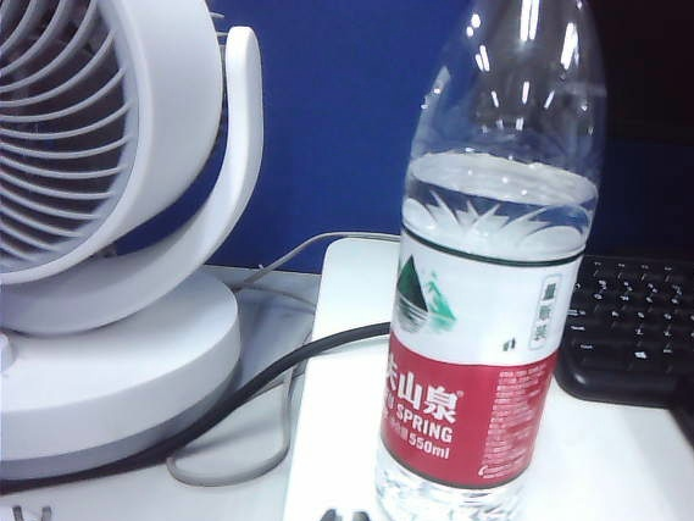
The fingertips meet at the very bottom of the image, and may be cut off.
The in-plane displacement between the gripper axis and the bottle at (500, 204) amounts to 3.8 cm to the right and 2.3 cm up.
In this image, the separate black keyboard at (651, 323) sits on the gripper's right.
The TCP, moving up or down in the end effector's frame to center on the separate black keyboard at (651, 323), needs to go 11.7 cm down.
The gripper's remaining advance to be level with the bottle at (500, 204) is 9.3 cm.
